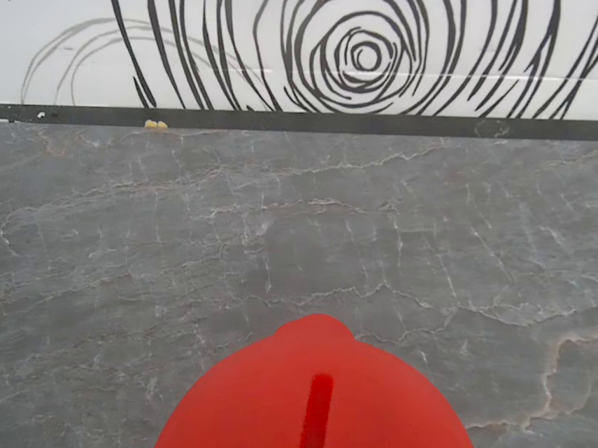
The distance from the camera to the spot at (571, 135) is 32 cm.
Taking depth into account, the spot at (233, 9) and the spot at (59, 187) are 15 cm apart.
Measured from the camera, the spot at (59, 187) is 29 cm away.
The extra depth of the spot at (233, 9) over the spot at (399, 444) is 21 cm.
